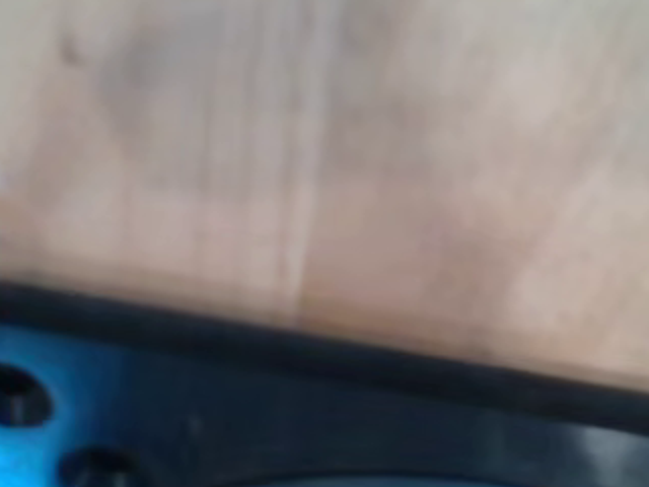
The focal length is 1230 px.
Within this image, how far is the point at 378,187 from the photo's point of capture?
119 millimetres

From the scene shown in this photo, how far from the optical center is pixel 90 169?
4.76 inches

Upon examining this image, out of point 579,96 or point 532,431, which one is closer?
point 579,96

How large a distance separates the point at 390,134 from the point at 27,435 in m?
0.061

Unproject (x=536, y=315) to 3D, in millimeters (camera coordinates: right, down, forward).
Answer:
(22, 8, 129)

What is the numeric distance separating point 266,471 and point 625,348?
43 millimetres

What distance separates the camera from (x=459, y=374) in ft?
0.443

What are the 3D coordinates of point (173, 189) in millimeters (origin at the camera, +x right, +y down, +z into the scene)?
(-15, -5, 121)

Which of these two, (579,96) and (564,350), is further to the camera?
(564,350)

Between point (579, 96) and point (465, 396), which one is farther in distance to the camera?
point (465, 396)

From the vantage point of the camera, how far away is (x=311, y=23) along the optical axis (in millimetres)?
107

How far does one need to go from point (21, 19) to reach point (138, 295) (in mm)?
35

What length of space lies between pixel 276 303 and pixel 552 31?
1.67 inches

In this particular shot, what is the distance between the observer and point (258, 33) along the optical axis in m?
0.108

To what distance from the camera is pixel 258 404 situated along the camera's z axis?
0.449ft

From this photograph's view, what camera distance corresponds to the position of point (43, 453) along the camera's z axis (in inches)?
5.79

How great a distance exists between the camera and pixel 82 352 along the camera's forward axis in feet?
0.438

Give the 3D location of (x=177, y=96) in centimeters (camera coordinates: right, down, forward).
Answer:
(-1.3, -1.3, 11.4)

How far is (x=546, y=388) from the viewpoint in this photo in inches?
5.34

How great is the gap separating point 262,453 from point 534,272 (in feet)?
0.128

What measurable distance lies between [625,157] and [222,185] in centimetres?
3.8
